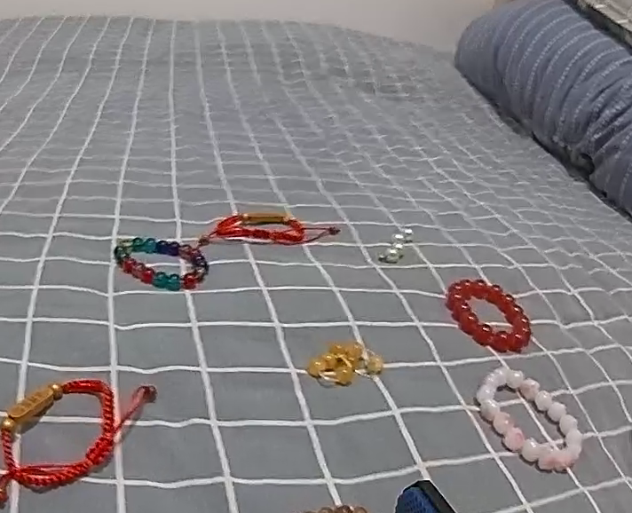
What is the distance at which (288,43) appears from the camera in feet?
3.50

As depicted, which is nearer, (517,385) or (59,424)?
(59,424)

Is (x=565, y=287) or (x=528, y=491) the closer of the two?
(x=528, y=491)

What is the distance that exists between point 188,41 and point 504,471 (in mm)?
991

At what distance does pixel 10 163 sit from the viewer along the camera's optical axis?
1.604ft

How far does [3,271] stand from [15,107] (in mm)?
460

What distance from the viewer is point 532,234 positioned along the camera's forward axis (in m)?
0.56

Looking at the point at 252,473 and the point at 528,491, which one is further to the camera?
the point at 528,491

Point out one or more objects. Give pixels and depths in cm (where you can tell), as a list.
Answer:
- multicolour bead bracelet [165, 263]
- grey checked bedspread [178, 118]: 68.5 cm
- red cord bracelet [63, 442]

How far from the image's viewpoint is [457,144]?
0.83 m

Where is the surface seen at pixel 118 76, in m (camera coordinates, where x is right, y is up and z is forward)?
(-0.314, 0.314, 0.848)

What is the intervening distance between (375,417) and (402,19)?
3.976ft

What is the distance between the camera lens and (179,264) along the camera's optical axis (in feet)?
1.21

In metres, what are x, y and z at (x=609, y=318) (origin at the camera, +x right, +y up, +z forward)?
(0.266, -0.042, 0.436)

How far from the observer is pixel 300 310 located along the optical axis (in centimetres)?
34.1

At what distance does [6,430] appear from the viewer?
0.20m

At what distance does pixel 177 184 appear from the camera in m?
0.50

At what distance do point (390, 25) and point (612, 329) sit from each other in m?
1.05
